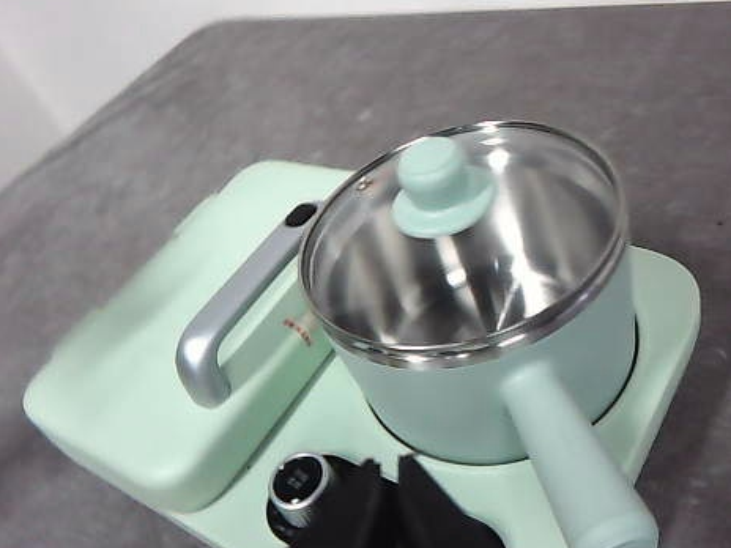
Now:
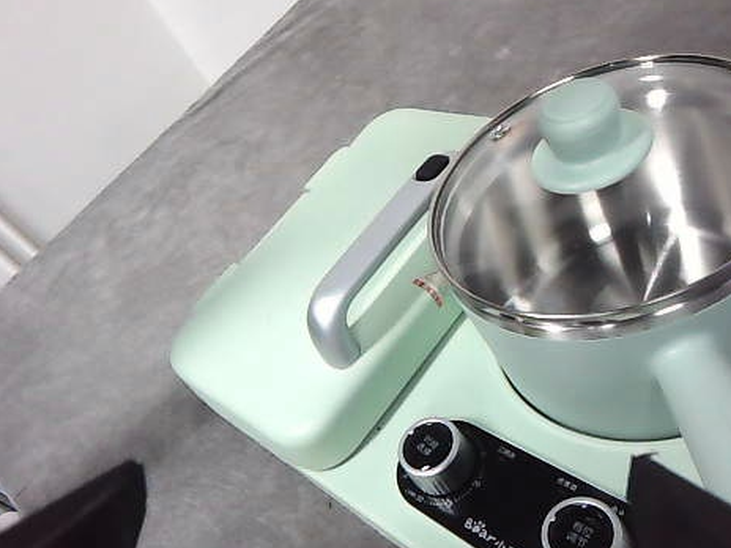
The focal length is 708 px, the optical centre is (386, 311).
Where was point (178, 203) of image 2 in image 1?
[32, 249]
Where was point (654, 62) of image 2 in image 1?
[496, 127]
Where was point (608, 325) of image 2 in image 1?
[462, 354]
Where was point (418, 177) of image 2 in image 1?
[287, 222]
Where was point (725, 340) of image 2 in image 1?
[561, 367]
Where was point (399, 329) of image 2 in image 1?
[269, 369]
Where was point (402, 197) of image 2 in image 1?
[273, 241]
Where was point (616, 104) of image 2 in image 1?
[464, 161]
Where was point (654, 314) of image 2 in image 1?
[500, 344]
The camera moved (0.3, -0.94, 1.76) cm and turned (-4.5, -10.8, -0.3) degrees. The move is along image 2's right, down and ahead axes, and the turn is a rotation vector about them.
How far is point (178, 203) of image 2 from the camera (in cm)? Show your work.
Same point in image 1: (32, 249)
Lens distortion: small
With the camera's turn undone = (32, 249) rotated by (4.5, 10.8, 0.3) degrees = (184, 197)
Disparity in x = 184 − 178 = 6 px, too small to triangulate
Depth by eye ≈ 78.1 cm
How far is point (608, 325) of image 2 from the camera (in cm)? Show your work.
Same point in image 1: (462, 354)
Lens distortion: small
With the camera's turn undone = (462, 354) rotated by (4.5, 10.8, 0.3) degrees = (601, 300)
Disparity in y = 300 − 325 = -25 px
Pixels from centre = 300 − 311 = -11 px
Depth = (focal length × move down − pixels from centre × move ahead) / disparity = (708 × (-0.94) − (-11) × 1.76) / (-25) = (-665.52 − (-19.36)) / (-25) = -646.16 / (-25) = 25.8 cm
